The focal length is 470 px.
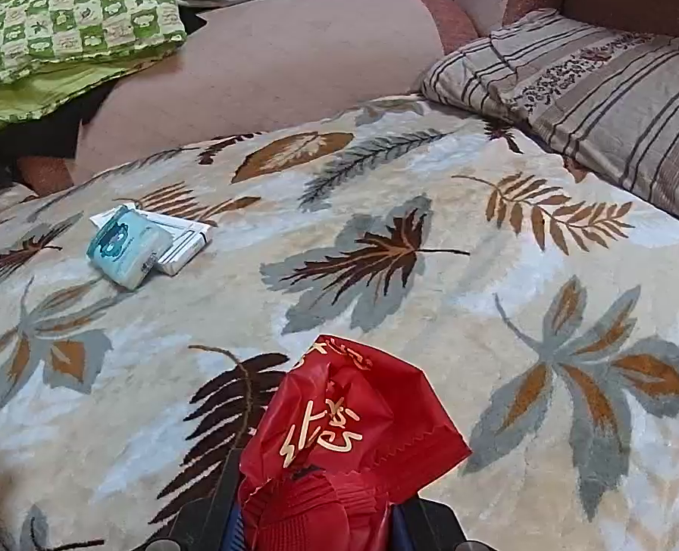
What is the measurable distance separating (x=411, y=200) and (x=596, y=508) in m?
0.296

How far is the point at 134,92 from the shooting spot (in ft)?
1.961

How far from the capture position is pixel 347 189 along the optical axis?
1.428 ft

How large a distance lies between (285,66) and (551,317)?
0.550 m

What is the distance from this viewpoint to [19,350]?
283mm

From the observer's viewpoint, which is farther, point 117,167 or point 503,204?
point 117,167

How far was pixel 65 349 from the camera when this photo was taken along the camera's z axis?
28.3cm

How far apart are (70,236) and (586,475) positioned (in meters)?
0.478

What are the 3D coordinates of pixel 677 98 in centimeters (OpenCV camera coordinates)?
(38.9, -22.1, 40.6)

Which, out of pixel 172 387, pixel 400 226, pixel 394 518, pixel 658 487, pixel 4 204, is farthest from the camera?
pixel 4 204

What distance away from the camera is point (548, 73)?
21.20 inches

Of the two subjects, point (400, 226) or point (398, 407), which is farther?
point (400, 226)

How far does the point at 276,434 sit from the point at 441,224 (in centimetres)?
29.7

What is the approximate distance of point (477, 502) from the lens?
174 millimetres

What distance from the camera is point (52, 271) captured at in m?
0.355

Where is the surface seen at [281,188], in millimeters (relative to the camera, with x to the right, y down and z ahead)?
(-55, -86, 445)

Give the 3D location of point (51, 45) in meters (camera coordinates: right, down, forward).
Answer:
(-0.394, -0.346, 0.512)

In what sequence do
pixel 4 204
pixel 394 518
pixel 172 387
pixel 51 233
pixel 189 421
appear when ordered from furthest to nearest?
1. pixel 4 204
2. pixel 51 233
3. pixel 172 387
4. pixel 189 421
5. pixel 394 518

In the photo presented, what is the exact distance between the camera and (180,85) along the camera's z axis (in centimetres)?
61.3

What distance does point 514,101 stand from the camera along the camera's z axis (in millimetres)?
536

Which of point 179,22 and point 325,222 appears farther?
point 179,22

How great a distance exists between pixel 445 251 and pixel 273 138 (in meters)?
0.344

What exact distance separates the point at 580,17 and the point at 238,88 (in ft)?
1.991
